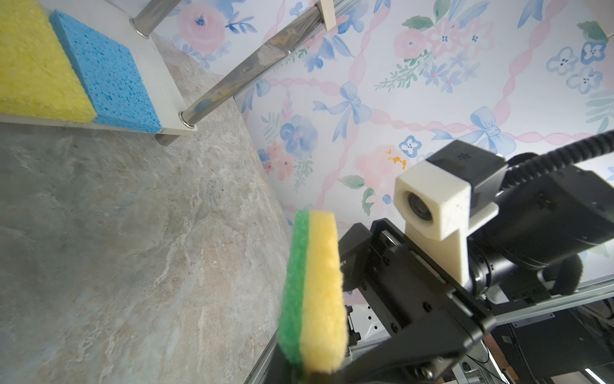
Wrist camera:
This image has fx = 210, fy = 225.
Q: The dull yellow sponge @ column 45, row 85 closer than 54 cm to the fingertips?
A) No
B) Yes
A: B
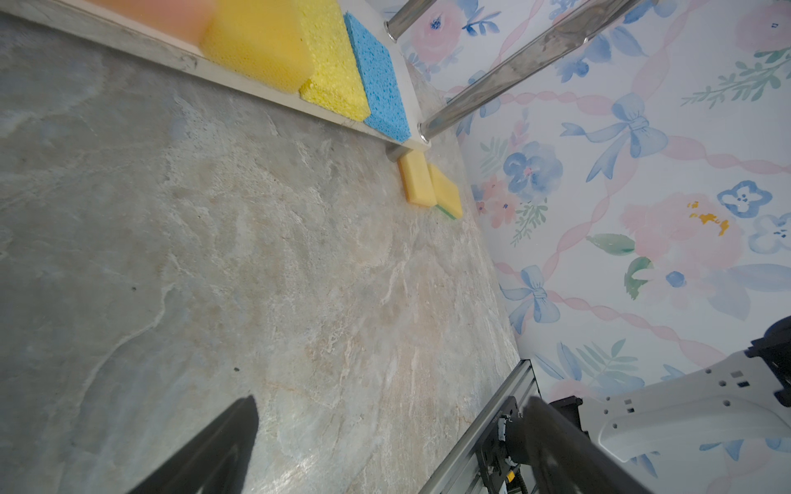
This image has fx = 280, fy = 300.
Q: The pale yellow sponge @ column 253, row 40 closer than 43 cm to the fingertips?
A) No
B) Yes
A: B
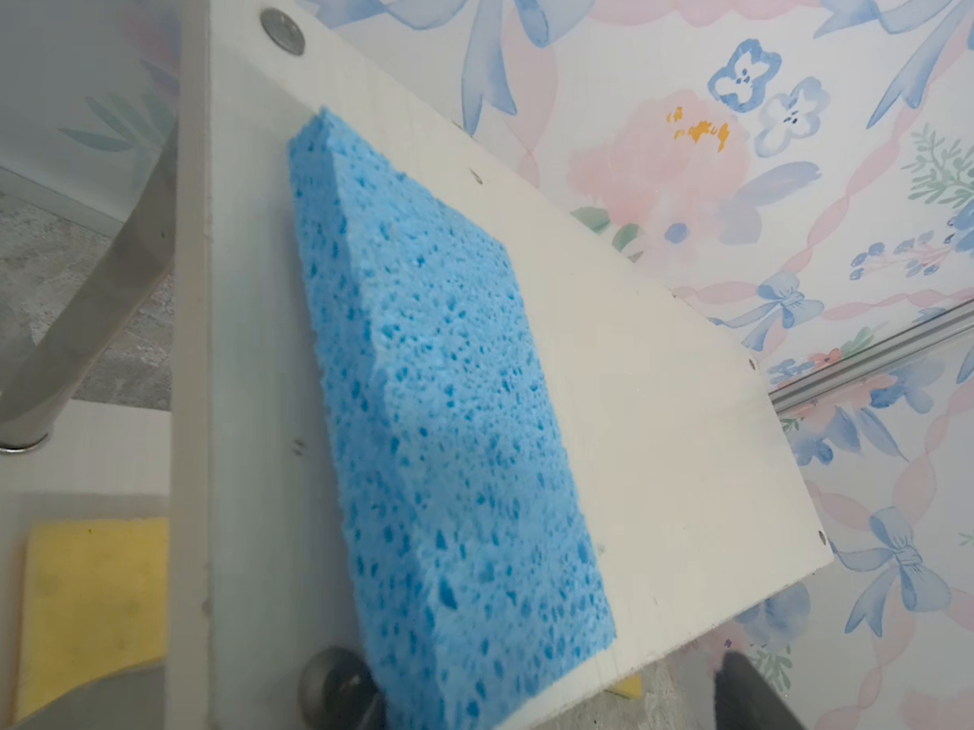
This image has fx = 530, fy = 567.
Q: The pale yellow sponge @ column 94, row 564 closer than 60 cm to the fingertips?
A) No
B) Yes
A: B
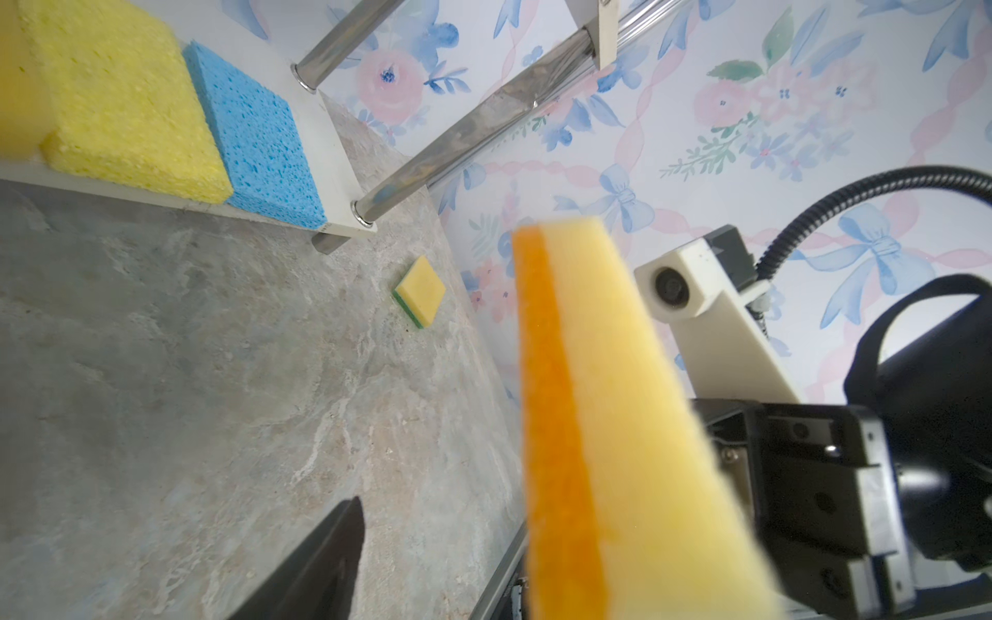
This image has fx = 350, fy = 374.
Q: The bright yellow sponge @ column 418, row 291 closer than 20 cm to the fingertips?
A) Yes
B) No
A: B
